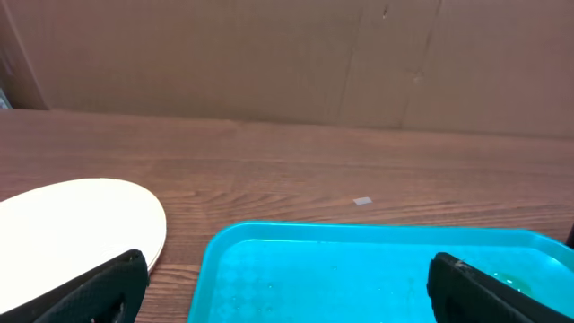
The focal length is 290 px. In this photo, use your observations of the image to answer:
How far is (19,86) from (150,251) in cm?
58.2

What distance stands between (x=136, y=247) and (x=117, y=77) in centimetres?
42.7

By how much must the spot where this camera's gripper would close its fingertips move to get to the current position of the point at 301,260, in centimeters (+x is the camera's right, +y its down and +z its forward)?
(1.5, 6.9, 20.9)

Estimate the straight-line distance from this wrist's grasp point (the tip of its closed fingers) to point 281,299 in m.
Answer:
0.193

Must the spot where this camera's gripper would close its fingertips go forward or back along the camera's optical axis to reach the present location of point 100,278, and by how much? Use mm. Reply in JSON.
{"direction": "back", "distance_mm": 22}

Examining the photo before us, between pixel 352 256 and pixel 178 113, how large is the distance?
1.564ft

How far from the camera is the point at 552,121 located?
66.1cm

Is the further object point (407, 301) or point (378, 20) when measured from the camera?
point (378, 20)

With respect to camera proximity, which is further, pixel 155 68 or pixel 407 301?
pixel 155 68

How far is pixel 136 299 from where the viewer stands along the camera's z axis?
8.9cm

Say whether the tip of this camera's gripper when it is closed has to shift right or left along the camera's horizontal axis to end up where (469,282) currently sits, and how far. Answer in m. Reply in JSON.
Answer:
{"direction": "right", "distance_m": 0.048}

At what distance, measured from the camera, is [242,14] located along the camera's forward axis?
512 millimetres

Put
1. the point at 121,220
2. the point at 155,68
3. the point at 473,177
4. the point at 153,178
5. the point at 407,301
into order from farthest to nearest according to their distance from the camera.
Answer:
1. the point at 155,68
2. the point at 473,177
3. the point at 153,178
4. the point at 121,220
5. the point at 407,301

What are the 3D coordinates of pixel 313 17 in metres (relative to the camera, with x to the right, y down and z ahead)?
(0.044, -0.257, 0.514)

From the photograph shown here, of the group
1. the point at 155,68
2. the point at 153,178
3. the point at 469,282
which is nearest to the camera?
the point at 469,282

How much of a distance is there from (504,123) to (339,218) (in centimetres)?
53.8

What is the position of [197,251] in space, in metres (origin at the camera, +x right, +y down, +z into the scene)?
(-0.096, 0.094, 0.307)

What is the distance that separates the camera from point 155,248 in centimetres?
28.9

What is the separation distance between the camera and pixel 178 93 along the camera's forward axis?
0.595 m

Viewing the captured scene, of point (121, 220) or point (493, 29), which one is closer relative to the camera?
point (121, 220)

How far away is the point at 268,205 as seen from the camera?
1.259ft

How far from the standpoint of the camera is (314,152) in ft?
1.711

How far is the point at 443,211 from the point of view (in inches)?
15.87

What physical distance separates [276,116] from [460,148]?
38.0 centimetres

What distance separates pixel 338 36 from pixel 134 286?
0.539 m

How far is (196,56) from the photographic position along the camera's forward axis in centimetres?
55.3

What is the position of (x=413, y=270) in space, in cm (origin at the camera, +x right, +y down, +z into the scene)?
(13.1, 11.3, 30.4)
